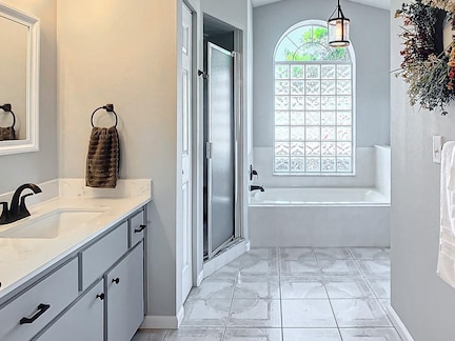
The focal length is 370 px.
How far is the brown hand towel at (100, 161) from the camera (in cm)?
230.9
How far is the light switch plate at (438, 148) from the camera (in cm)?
175.8
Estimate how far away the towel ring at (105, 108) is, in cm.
238.3
